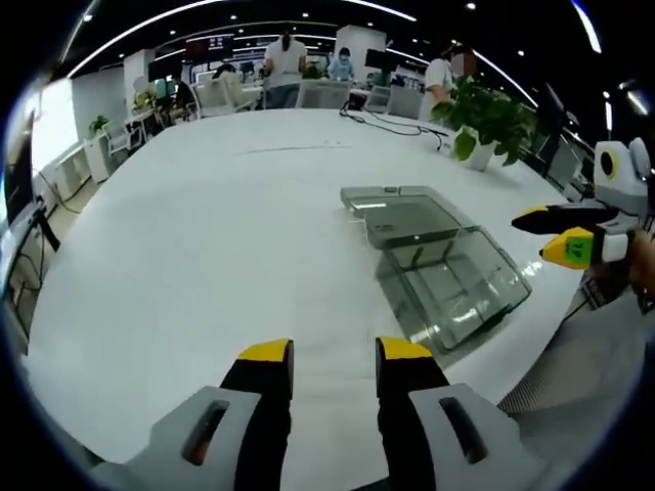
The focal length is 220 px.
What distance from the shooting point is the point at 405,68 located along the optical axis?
3498 millimetres

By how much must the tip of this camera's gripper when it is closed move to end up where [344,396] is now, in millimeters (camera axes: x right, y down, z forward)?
(6, 59, 22)

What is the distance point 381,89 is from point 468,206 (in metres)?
2.60

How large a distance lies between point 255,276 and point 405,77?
549.0 centimetres

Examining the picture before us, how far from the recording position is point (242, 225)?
0.859 ft

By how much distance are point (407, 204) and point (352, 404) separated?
259mm

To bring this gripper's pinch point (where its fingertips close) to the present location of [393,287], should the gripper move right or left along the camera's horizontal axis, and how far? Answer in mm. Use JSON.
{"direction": "right", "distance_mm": 53}

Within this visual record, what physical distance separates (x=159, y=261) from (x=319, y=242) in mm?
206

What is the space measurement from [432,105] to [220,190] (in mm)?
1732

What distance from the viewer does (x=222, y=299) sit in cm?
18.6

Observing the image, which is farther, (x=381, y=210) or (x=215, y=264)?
(x=381, y=210)

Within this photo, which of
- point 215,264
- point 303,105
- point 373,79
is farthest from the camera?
point 373,79

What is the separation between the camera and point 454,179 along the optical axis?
465 millimetres

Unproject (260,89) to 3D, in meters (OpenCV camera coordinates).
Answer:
(-0.811, -1.746, 1.867)

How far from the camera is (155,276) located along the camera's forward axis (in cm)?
18.6

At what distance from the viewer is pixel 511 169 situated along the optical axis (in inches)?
30.77

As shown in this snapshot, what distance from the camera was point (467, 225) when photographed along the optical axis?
0.26m

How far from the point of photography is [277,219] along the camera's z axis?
0.909ft

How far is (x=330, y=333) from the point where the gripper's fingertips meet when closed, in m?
0.06

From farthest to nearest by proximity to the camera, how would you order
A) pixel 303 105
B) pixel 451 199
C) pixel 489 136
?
pixel 303 105, pixel 489 136, pixel 451 199

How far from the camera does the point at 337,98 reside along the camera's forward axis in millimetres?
1585

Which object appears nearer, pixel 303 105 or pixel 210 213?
pixel 210 213

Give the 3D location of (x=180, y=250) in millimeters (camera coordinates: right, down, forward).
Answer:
(-188, 6, 220)

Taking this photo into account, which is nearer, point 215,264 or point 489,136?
point 215,264

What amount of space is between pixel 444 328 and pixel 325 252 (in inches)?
6.08

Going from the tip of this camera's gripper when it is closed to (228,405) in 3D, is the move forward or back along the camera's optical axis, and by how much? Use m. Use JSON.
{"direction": "back", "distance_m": 0.066}

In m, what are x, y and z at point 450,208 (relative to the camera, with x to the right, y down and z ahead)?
(0.179, -0.056, 0.289)
